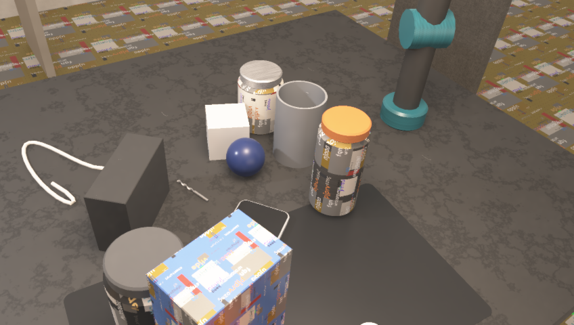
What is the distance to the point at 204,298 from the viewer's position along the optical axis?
1.148ft

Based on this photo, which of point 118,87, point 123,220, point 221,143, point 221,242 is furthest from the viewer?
point 118,87

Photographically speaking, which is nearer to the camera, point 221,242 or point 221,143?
point 221,242

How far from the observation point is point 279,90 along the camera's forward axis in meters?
0.69

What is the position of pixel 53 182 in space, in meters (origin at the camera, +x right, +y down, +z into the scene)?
(-0.323, 0.028, 0.668)

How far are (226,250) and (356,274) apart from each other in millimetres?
256

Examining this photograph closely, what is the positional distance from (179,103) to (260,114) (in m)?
0.17

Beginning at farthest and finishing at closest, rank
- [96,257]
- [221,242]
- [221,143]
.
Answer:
[221,143], [96,257], [221,242]

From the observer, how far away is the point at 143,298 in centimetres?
41.0

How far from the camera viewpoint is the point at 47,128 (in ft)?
2.50

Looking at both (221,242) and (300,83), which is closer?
(221,242)

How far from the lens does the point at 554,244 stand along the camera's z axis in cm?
65.3

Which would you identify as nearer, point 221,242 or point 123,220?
point 221,242

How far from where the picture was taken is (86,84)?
863mm

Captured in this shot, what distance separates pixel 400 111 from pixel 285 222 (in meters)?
0.30

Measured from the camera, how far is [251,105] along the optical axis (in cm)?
74.6

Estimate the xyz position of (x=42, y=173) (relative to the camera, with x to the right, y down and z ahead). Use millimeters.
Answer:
(-348, 16, 687)

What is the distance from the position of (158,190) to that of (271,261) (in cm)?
29.7

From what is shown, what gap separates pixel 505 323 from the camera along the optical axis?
0.56 metres

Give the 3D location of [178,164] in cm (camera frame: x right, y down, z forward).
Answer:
(-16.3, 0.3, 72.2)

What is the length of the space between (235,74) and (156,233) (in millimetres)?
536

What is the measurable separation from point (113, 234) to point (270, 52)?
559 mm

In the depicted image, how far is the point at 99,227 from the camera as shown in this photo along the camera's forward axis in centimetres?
56.3
